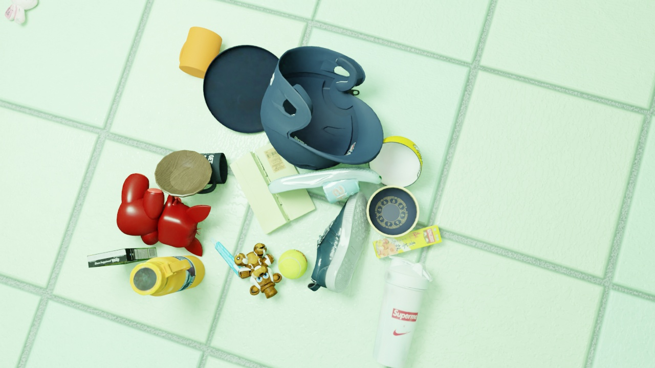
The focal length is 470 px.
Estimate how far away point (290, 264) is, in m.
1.00
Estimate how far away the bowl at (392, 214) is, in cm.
103.4
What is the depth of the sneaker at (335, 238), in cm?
102.6
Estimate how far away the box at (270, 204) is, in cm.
106.9
